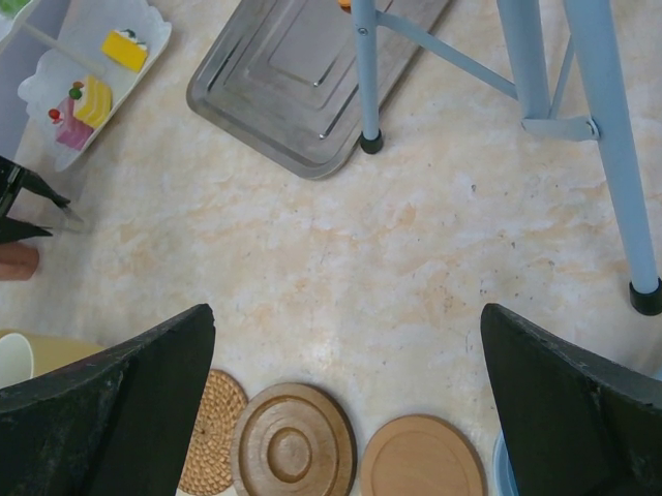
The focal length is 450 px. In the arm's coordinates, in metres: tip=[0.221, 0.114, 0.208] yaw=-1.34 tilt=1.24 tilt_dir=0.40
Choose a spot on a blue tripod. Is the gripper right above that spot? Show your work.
Blue tripod: pixel (604, 126)
Spot straight below the gripper: (475, 362)
Gap right in the image ~ 0.091 m
Gap up in the image ~ 0.076 m
Image right, in the arm's axes = (cos(yaw), sin(yaw)) = (cos(-1.34), sin(-1.34)) = (0.229, -0.973)
Image up, in the arm's axes = (-sin(yaw), cos(yaw)) = (0.973, 0.229)
Move = gap right * image right + gap up * image up = 0.091 * (0.229, -0.973) + 0.076 * (0.973, 0.229) = (0.095, -0.071) m
New position = tip + move = (0.221, 0.114) + (0.095, -0.071) = (0.316, 0.043) m
Distance to move = sqrt(0.095**2 + (-0.071)**2) = 0.119 m
Lined up (within 0.02 m)? 0.119 >= 0.02, so no
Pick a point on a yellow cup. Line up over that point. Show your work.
Yellow cup: pixel (25, 355)
Spot straight below the gripper: (475, 362)
Gap right in the image ~ -0.381 m
Gap up in the image ~ 0.014 m
Image right, in the arm's axes = (cos(yaw), sin(yaw)) = (cos(-1.34), sin(-1.34)) = (0.229, -0.973)
Image up, in the arm's axes = (-sin(yaw), cos(yaw)) = (0.973, 0.229)
Move = gap right * image right + gap up * image up = -0.381 * (0.229, -0.973) + 0.014 * (0.973, 0.229) = (-0.074, 0.374) m
New position = tip + move = (0.221, 0.114) + (-0.074, 0.374) = (0.147, 0.488) m
Distance to move = sqrt((-0.074)**2 + 0.374**2) = 0.381 m
Lined up before the move (within 0.02 m)? 0.381 >= 0.02, so no
